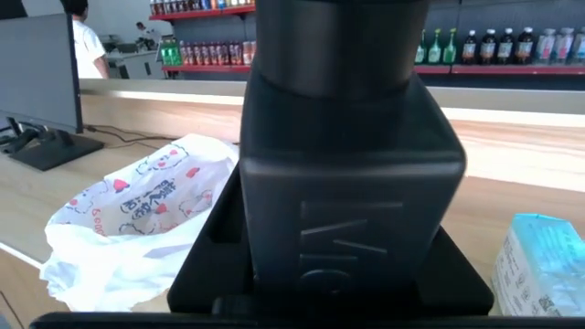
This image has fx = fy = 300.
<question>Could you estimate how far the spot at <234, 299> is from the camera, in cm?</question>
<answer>Estimated at 6.5 cm.</answer>
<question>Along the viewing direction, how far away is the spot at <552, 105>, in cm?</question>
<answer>I'd say 47.0 cm.</answer>
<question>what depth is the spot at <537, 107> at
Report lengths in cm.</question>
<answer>I'd say 46.7 cm.</answer>
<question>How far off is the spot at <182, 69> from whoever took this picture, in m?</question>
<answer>I'd estimate 2.506 m.</answer>
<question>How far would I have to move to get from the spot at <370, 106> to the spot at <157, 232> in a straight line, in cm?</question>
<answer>They're about 51.7 cm apart.</answer>
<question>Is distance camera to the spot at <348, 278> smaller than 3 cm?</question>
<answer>Nope.</answer>
